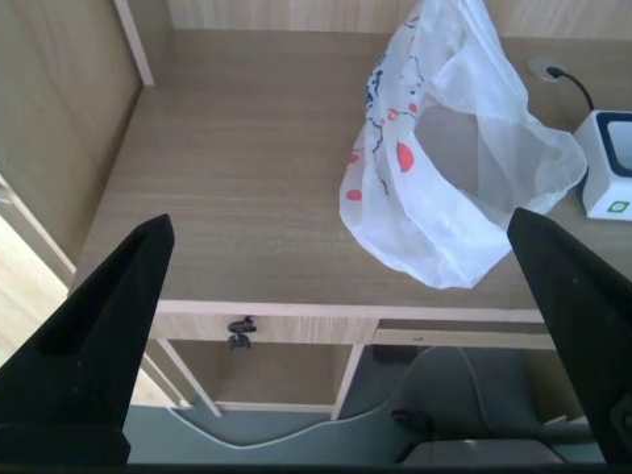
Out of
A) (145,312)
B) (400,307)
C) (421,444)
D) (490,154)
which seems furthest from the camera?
(421,444)

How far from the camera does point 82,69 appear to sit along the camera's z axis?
460 millimetres

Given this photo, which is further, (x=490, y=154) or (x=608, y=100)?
(x=608, y=100)

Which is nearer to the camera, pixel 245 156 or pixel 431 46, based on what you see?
pixel 431 46

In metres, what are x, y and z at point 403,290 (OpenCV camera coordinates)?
(0.085, 0.053, 0.435)

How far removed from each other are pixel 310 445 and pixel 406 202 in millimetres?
782

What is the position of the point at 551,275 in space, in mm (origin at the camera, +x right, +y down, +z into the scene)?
(57, 10, 109)

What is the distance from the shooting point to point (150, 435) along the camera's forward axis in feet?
3.25

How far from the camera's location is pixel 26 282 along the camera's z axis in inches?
18.53

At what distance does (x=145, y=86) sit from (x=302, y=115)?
8.73 inches

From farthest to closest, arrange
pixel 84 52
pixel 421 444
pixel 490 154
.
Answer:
pixel 421 444, pixel 490 154, pixel 84 52

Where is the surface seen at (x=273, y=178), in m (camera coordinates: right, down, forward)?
(-0.052, -0.067, 0.510)

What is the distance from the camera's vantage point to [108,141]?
1.727ft

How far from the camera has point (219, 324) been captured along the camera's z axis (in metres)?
0.47

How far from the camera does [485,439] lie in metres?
1.02

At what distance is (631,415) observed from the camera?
83 mm

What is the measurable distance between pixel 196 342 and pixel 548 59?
72.5 centimetres

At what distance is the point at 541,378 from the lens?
1.05 metres

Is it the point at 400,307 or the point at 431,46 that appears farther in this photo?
the point at 431,46

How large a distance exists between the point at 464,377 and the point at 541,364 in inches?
7.09

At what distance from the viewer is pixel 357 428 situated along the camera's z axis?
3.347 feet

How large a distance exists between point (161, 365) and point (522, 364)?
88.2 cm

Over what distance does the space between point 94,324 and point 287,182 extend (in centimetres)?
43.1
